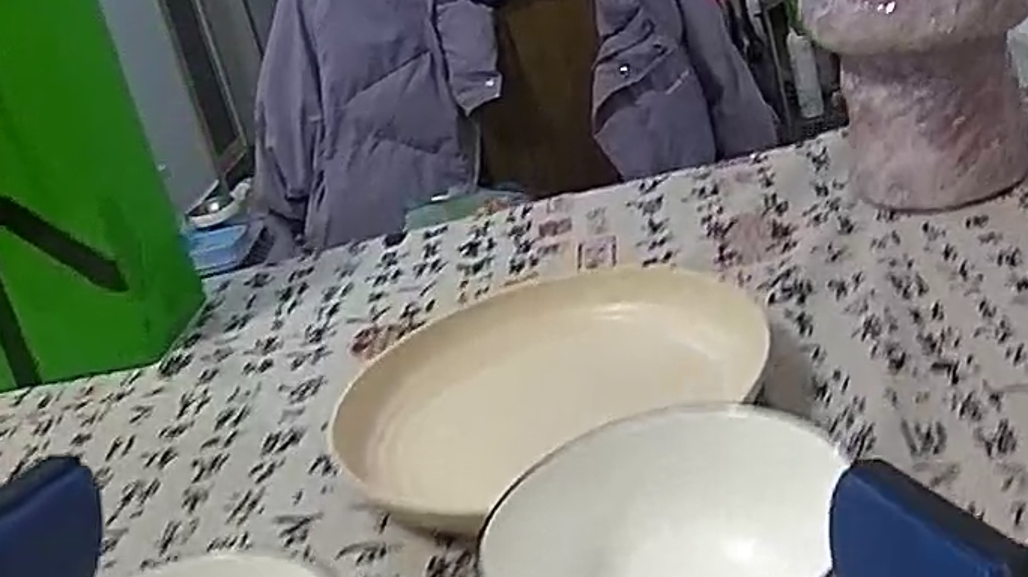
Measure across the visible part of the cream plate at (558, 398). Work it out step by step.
Real size ≈ 20.7 cm
Edge pixels: (349, 480), (738, 287)
Size in the image = √((738 - 349)² + (480 - 287)²) = 434 px
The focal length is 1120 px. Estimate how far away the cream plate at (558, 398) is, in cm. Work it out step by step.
Depth = focal length · real size / size in the image = 1120 · 20.7 / 434 = 53.4 cm
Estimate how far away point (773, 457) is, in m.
0.36
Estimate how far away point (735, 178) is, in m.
0.74
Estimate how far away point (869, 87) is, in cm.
60.8
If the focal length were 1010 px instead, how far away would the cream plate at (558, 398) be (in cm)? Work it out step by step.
Depth = focal length · real size / size in the image = 1010 · 20.7 / 434 = 48.2 cm
